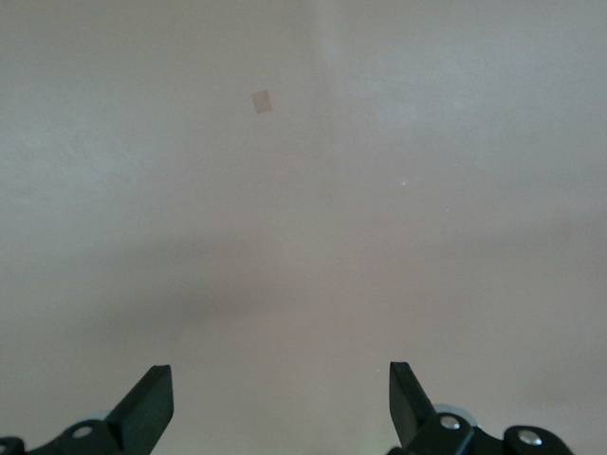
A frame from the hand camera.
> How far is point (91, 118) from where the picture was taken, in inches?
21.1
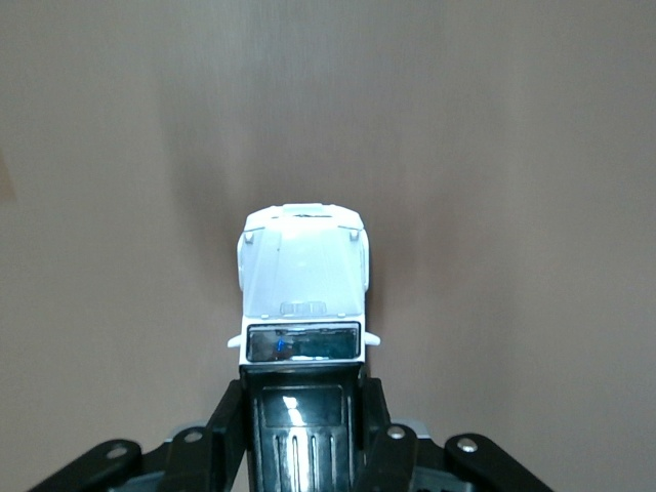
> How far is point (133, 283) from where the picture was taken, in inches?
6.9
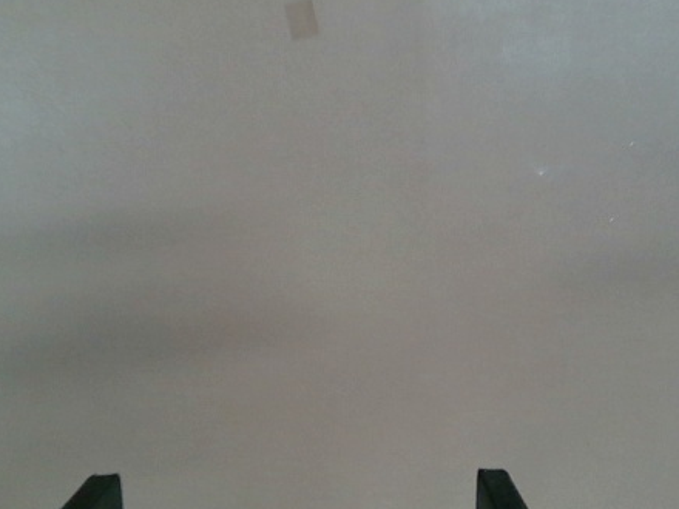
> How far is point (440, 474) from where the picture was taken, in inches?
23.9
